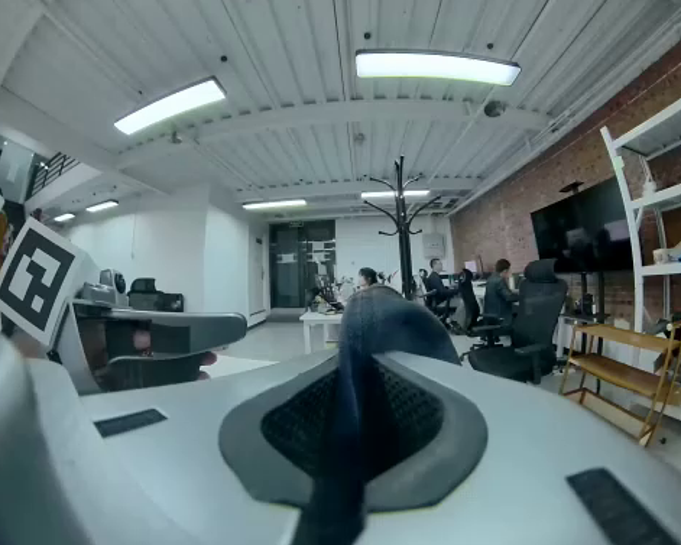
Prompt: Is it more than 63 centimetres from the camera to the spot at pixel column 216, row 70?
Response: yes

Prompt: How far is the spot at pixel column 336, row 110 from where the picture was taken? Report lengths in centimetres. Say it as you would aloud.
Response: one hundred eighty-five centimetres

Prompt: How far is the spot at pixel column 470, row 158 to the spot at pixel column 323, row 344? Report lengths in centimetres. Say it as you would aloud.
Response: three hundred eighty-seven centimetres

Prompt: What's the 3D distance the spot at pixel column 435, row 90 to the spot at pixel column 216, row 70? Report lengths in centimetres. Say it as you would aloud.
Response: two hundred eleven centimetres

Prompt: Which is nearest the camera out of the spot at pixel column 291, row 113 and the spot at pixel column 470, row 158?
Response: the spot at pixel column 291, row 113

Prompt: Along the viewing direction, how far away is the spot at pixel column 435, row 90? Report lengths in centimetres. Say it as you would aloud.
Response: one hundred sixty-one centimetres

